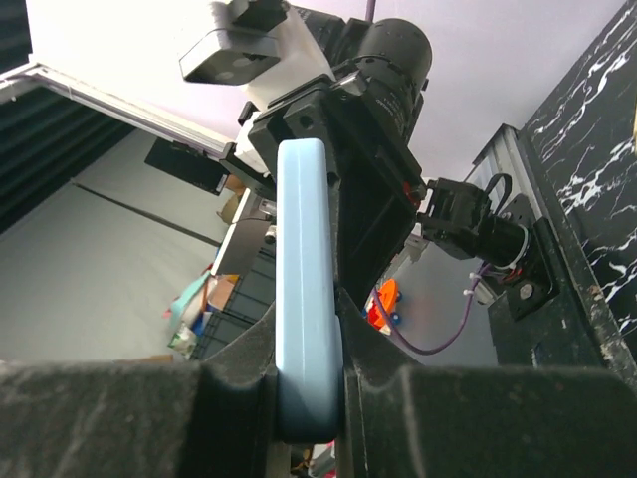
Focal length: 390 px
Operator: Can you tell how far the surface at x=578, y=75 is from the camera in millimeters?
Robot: 560
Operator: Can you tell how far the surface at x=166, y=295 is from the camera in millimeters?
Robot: 2971
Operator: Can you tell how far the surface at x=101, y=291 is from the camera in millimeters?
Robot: 2860
